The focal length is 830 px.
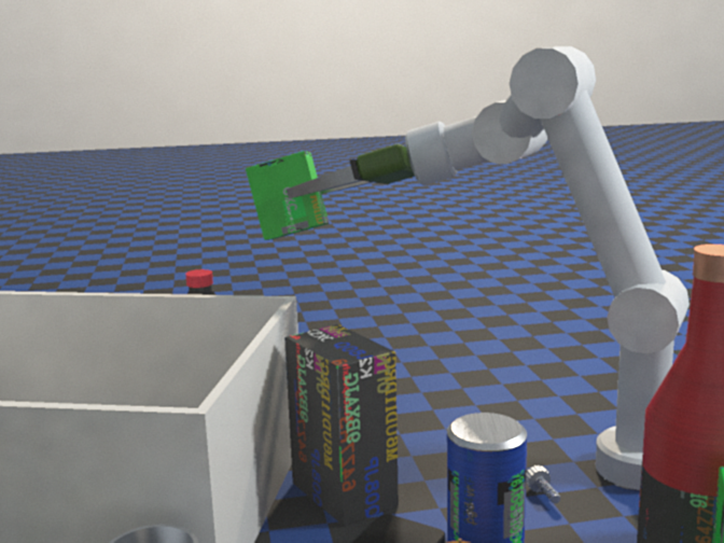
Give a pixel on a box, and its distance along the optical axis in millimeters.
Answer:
[277, 200], 958 millimeters

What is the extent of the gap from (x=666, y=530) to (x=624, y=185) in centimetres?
35.4

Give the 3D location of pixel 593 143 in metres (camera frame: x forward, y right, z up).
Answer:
(0.776, 0.216, 0.119)

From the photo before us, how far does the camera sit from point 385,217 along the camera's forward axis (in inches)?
85.63

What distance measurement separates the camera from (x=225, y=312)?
35.94 inches

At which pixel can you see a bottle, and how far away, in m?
[700, 411], 0.520 m

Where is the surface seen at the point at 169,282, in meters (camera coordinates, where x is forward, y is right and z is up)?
(1.611, -0.372, -0.022)

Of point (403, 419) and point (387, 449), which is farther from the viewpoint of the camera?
point (403, 419)

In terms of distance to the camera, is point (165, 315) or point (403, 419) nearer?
point (165, 315)

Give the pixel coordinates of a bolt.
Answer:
[541, 483]

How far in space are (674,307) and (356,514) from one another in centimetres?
35.2

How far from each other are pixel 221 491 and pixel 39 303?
1.333ft

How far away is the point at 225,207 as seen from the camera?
7.784ft

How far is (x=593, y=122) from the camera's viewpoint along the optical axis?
2.556 feet

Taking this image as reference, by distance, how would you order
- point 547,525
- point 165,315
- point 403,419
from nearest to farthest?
1. point 547,525
2. point 165,315
3. point 403,419

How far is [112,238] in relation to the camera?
79.18 inches

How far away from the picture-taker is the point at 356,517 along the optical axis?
0.778 m

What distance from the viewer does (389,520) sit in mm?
765

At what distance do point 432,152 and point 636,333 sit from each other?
283 mm

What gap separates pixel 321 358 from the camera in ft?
2.473
